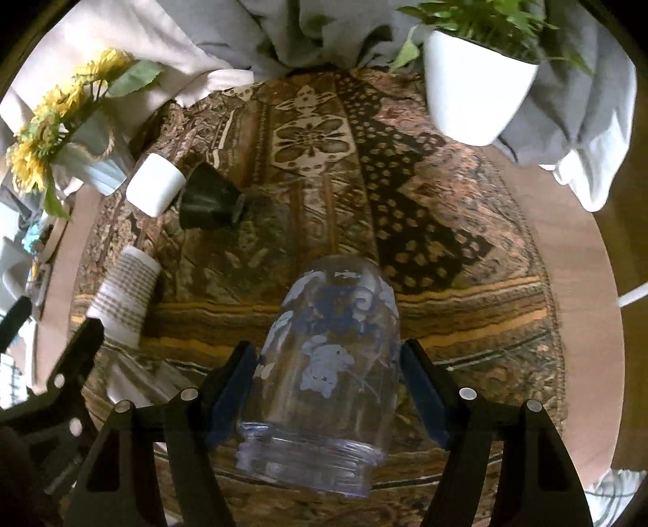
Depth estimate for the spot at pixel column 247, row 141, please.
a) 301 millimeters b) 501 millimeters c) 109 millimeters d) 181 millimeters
a) 301 millimeters
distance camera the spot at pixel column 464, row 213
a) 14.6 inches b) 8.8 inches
b) 8.8 inches
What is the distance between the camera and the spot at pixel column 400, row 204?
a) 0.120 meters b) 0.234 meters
b) 0.234 meters
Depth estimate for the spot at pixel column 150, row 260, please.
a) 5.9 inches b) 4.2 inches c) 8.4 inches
c) 8.4 inches
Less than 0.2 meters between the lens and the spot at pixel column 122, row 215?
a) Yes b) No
b) No
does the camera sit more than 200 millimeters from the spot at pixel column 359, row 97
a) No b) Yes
b) Yes
